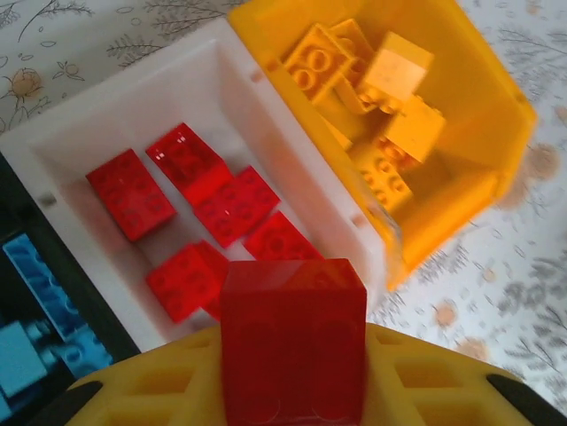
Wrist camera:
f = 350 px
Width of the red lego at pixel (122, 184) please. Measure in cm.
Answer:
Probably around 3.2 cm.
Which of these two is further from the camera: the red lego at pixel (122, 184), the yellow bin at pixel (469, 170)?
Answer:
Probably the yellow bin.
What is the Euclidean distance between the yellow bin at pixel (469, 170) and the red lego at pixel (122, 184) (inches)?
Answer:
Around 9.3 in.
